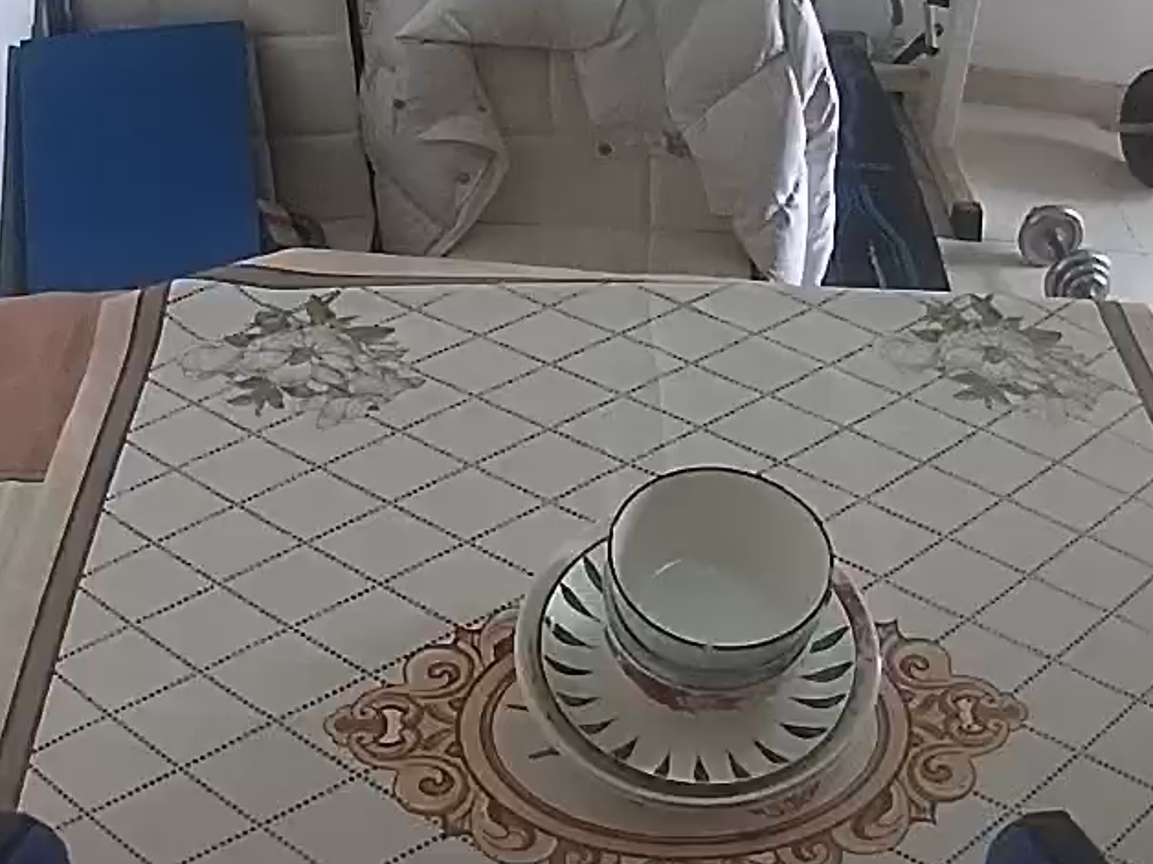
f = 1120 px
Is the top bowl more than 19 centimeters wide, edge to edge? No.
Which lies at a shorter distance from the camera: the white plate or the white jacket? The white plate.
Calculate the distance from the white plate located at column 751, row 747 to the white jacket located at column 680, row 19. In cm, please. 95.6 centimeters.
